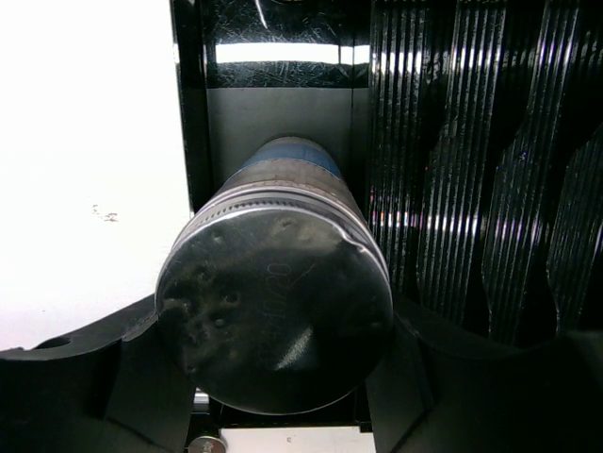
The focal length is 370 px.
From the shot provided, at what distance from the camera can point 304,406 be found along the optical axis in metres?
0.095

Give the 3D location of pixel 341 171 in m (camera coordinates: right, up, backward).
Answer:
(0.027, 0.037, -0.227)

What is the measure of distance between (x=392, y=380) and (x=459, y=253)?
172 millimetres

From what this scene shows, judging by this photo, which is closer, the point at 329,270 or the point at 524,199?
the point at 329,270

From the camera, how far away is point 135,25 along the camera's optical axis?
0.202m

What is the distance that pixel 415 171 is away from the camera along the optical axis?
0.225 meters

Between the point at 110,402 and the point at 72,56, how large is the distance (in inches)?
8.35

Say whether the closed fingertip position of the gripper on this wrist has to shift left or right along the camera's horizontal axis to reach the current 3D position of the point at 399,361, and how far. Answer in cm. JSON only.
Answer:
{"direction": "right", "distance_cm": 2.9}

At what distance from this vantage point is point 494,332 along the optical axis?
0.855ft

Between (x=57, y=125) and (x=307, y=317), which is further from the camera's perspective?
(x=57, y=125)

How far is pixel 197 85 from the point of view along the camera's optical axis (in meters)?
0.193

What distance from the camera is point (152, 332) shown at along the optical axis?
0.087 m

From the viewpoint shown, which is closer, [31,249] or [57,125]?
[57,125]

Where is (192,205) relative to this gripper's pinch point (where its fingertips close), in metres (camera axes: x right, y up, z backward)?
(-0.047, 0.030, -0.034)

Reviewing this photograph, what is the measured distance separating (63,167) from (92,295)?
88mm

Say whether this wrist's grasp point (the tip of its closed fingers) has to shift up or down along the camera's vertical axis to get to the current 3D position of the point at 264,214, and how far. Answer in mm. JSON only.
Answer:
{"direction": "up", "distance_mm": 21}

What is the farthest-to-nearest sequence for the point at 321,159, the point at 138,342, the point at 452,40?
1. the point at 452,40
2. the point at 321,159
3. the point at 138,342

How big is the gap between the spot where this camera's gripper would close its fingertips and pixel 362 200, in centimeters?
10.2

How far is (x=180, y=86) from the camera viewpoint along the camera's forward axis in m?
0.165

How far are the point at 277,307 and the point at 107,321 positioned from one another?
42 millimetres

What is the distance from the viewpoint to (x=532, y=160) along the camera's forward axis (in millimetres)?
224

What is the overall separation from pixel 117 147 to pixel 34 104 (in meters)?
0.051

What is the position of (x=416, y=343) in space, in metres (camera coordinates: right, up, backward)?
(0.025, -0.023, -0.076)

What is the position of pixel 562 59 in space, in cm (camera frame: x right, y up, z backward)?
(15.0, 9.7, -20.6)

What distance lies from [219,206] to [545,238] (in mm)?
238

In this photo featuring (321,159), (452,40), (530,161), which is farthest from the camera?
(530,161)

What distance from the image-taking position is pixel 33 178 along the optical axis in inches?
8.90
